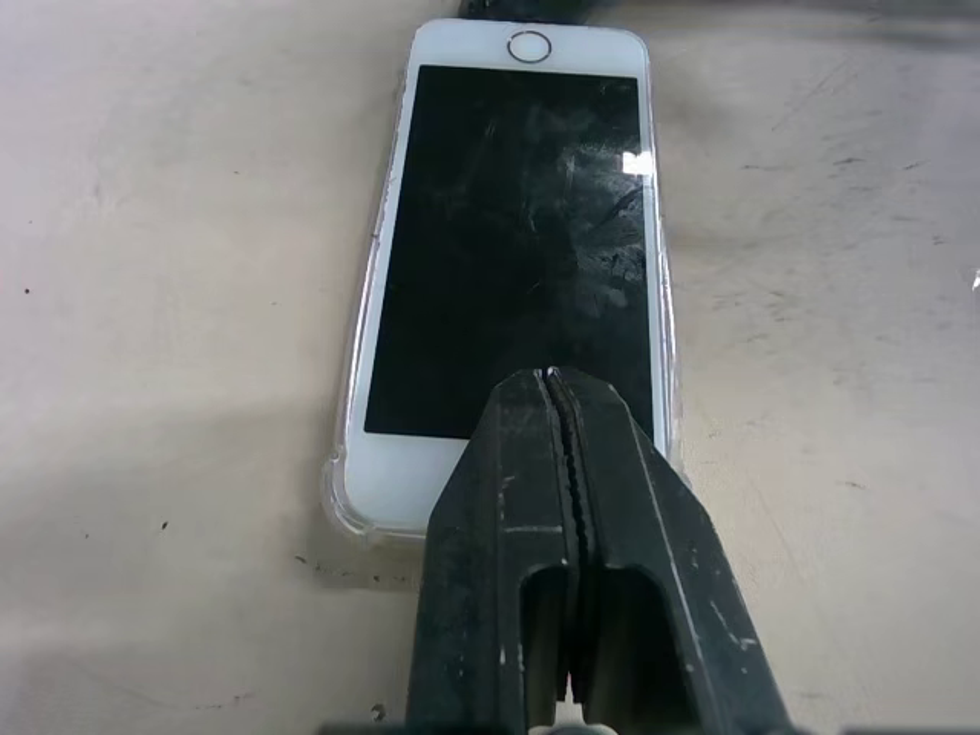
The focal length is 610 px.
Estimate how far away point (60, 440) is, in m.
0.109
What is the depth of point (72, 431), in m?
0.110
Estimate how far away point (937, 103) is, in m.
0.148
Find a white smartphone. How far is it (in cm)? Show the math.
Location: (518, 256)
Edge pixels: (368, 274), (668, 291)
Span in pixels = √((668 - 368)² + (291 - 274)²) = 300 px
Real span ≈ 5.8 cm
Distance = focal length · real span / span in pixels = 610 · 5.8 / 300 = 11.8 cm
